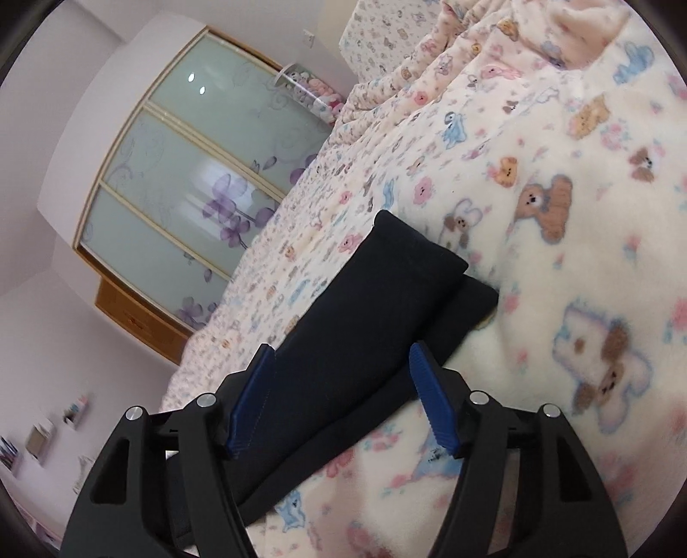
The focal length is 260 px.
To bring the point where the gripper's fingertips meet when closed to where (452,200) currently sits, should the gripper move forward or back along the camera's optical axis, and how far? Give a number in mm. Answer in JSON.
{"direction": "forward", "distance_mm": 43}

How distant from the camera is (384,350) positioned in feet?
0.468

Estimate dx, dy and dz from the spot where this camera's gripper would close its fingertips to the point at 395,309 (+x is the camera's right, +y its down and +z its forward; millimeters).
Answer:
(28, -19, 19)

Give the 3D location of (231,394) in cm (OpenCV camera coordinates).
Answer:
(-3.7, 3.8, 7.7)

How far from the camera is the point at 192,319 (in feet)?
7.476

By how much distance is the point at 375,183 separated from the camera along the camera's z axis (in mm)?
336

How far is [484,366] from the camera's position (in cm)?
10.3

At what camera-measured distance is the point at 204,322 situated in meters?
2.319

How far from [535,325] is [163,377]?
363.2cm

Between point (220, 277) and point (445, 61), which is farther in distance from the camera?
point (220, 277)

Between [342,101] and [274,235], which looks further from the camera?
[342,101]

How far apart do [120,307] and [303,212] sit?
3.246 metres

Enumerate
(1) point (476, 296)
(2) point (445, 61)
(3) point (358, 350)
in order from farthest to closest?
(2) point (445, 61), (3) point (358, 350), (1) point (476, 296)

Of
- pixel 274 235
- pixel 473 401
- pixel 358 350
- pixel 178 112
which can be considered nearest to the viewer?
pixel 473 401

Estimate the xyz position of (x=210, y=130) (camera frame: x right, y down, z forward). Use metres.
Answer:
(-1.111, -1.241, 1.751)

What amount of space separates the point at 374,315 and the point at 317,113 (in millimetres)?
2019

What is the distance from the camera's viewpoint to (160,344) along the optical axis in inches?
108.09

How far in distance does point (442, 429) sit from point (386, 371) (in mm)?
71

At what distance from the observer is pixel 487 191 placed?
14.5 cm

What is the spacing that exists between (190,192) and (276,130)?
2.917 ft

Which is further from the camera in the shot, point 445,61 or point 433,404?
point 445,61

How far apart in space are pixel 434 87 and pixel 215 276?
2.300 meters

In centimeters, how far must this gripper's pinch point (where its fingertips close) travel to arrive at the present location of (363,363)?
2.4

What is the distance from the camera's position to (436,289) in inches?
5.35

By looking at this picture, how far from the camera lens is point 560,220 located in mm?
90

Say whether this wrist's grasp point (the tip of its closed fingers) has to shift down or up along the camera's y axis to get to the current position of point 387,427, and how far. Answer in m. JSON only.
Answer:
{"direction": "down", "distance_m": 0.038}

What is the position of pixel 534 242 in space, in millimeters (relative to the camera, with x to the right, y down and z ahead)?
(90, -18, 101)
